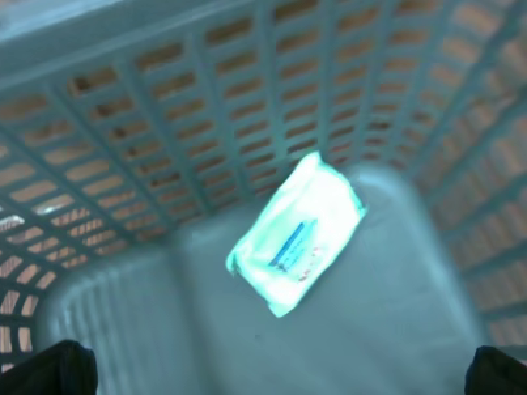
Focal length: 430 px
[INFO] width of the pale green wipes pack: 2.9 inches.
[INFO] the pale green wipes pack measured length: 4.7 inches.
[INFO] the pale green wipes pack distance from lens: 13.7 inches.
